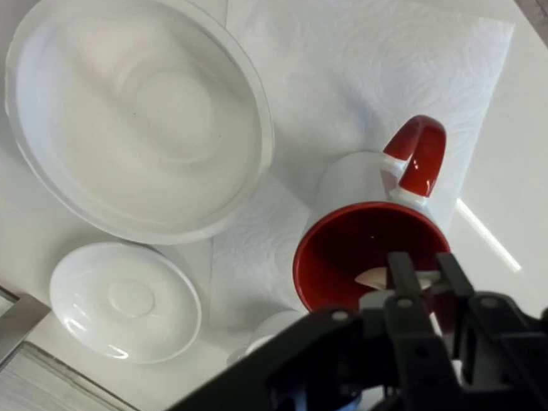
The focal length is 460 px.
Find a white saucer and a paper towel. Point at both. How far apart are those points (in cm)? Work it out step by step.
White saucer: at (124, 297), depth ≈ 38.3 cm
Paper towel: at (367, 61), depth ≈ 30.1 cm
Offset across the image ≈ 25.8 cm
Depth offset = 38.3 - 30.1 = 8.2 cm
Distance = sqrt(offset across the image^2 + depth offset^2) = sqrt(25.8^2 + 8.2^2) = 27.1 cm
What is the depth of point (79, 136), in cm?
30.3
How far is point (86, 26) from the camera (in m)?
0.271
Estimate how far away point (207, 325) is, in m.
0.406
